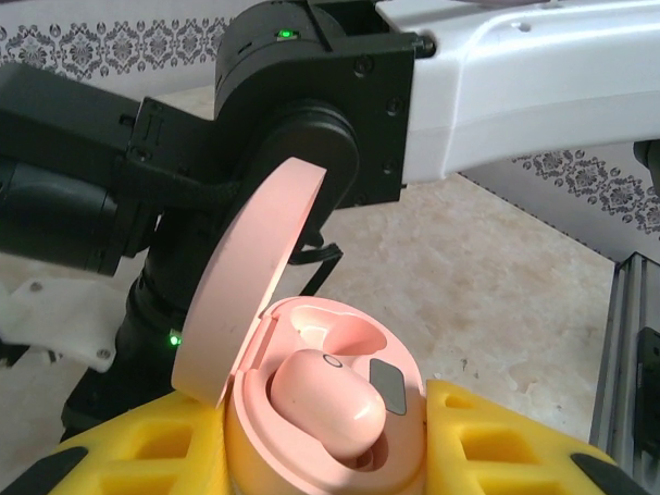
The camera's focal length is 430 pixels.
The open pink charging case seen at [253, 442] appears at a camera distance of 7 centimeters.
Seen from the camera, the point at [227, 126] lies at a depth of 13 centimeters.
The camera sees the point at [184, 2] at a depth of 63 centimeters.
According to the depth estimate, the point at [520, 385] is 43 centimeters from the camera.
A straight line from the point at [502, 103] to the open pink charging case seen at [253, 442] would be 14 centimeters long.
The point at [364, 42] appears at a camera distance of 13 centimeters.
